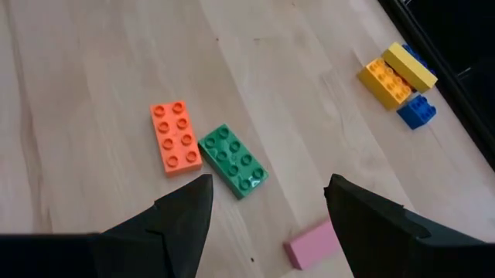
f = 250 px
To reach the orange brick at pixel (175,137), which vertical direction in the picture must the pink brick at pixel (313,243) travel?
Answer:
Up
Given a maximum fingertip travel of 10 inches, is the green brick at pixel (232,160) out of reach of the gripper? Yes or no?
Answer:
No
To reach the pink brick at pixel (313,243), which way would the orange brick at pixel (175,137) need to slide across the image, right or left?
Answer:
Right
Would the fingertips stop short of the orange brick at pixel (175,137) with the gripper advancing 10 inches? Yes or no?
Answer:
No
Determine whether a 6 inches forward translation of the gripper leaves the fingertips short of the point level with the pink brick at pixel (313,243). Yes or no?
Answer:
No
